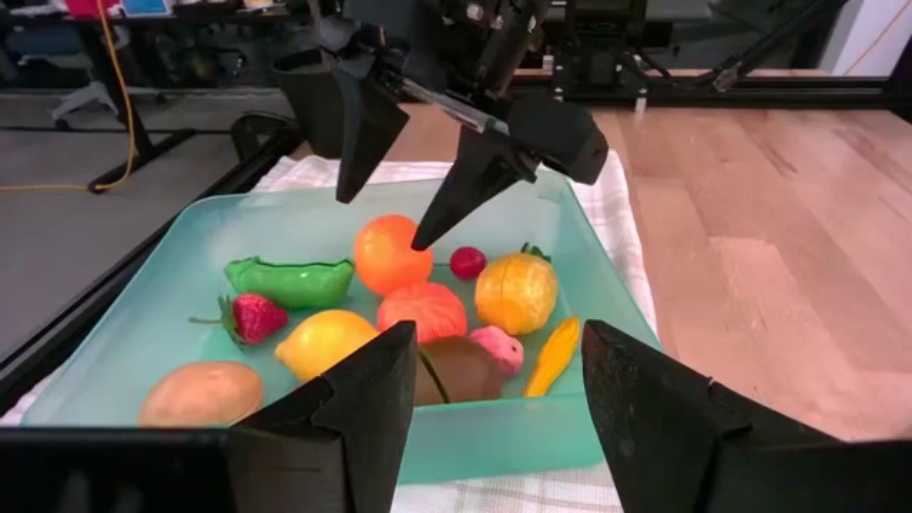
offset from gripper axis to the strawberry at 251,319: 136 millimetres left, 72 millimetres down.
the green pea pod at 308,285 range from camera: 299 millimetres.
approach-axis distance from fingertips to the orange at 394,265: 178 millimetres.
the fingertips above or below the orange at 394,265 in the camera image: Below.
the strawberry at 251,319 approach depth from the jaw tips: 151 millimetres.
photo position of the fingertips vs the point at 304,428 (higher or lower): Higher.
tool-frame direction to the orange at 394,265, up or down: Down.
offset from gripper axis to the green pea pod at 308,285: 109 millimetres left, 61 millimetres down.
